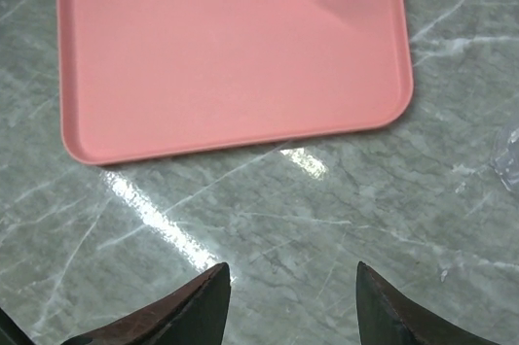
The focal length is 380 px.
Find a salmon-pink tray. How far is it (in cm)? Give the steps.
Location: (167, 75)
Endpoints: (60, 79), (412, 79)
Size in the image = 412 - 60 = 352 px
Physical size ≈ 31.3 cm
Distance from the camera = focal length · physical size / size in the image = 380 · 31.3 / 352 = 33.8 cm
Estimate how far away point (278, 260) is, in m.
0.317
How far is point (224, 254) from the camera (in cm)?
32.4
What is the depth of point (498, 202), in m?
0.296
